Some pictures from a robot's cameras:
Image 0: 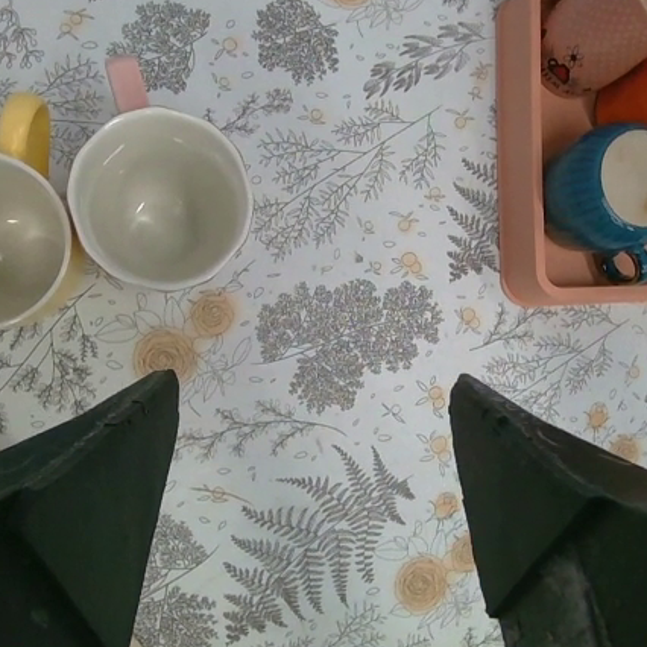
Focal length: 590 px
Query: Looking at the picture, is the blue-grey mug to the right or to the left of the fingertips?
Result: Right.
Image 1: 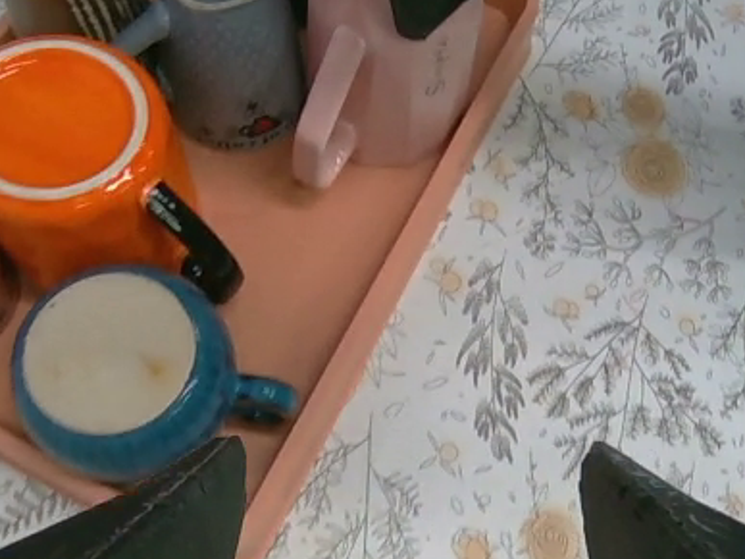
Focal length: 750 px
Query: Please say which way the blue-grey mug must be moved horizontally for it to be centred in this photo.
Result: Right.
